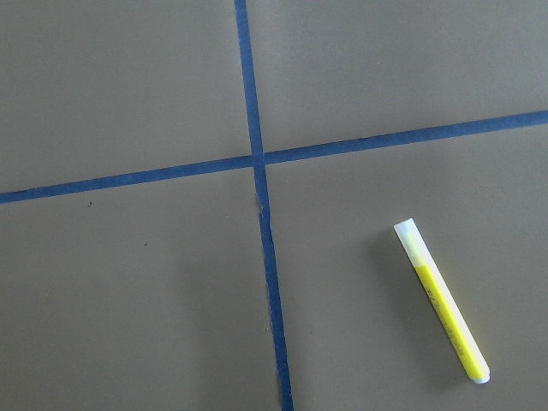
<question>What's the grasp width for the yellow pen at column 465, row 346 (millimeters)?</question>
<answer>16 millimeters</answer>
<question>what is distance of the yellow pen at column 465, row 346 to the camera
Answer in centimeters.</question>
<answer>29.7 centimeters</answer>
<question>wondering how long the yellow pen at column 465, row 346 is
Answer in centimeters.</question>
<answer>13.2 centimeters</answer>
